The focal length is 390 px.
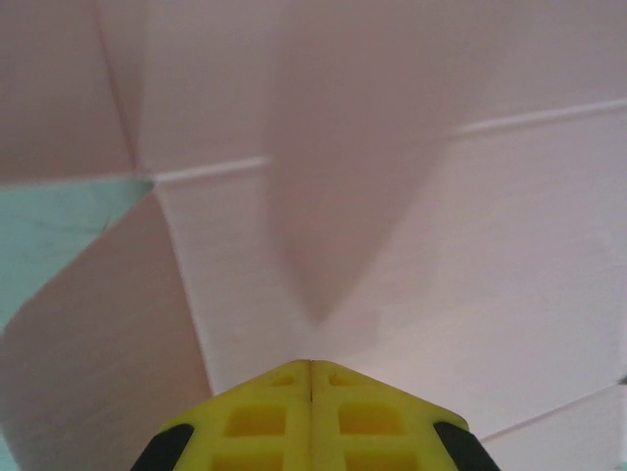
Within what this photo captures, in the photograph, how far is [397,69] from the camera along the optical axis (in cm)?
9.1

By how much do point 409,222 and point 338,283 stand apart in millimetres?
25

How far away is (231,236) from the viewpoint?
8.9 centimetres

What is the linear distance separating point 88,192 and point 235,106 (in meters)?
0.036

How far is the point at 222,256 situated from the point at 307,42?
0.169ft

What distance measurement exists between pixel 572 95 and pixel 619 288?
0.229ft

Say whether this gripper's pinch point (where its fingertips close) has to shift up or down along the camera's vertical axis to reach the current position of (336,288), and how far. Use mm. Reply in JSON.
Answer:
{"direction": "up", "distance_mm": 22}

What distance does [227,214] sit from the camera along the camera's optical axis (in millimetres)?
88

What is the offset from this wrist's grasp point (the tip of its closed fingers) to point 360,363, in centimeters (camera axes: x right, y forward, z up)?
(1.4, 1.5, 0.0)

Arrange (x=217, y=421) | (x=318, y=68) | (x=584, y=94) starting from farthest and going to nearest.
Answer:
(x=584, y=94)
(x=318, y=68)
(x=217, y=421)

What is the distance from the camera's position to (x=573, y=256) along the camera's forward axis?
0.121 metres

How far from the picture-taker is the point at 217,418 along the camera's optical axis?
0.065 meters

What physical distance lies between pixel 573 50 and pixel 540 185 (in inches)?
1.45

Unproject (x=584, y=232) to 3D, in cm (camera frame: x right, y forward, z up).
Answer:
(8.7, 12.0, 0.1)

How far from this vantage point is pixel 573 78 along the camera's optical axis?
0.105m

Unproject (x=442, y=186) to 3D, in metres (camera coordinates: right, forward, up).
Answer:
(0.036, 0.102, 0.013)

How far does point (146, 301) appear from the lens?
0.287ft

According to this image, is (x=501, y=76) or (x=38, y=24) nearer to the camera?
(x=38, y=24)

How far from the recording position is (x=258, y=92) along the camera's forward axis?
84mm

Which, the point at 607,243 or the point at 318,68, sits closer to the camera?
the point at 318,68

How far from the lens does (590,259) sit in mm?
123

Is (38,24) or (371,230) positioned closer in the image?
(38,24)

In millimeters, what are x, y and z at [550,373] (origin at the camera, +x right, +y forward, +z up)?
(83, 130, -47)

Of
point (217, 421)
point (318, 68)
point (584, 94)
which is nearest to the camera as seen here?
point (217, 421)

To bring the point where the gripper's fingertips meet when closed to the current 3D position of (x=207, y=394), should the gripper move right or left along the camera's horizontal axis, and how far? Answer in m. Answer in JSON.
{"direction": "left", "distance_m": 0.026}

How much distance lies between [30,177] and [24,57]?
2.2 cm

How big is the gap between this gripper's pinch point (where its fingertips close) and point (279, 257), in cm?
3.1
